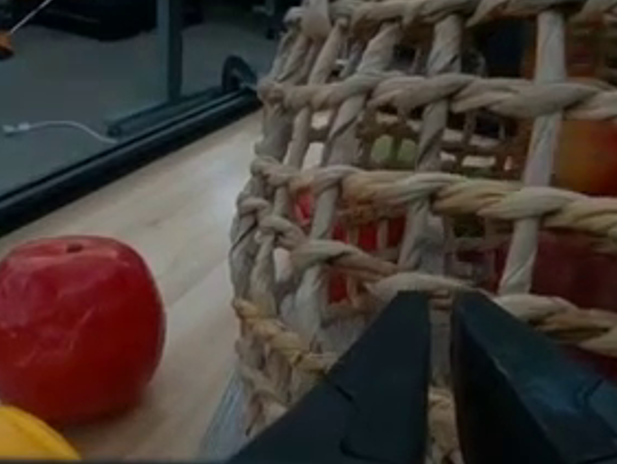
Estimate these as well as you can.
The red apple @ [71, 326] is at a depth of 11.6 inches.
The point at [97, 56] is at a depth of 144.6 inches.
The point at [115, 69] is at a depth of 138.0 inches.
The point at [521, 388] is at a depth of 2.9 inches.
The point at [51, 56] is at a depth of 141.2 inches.
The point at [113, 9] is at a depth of 153.8 inches.
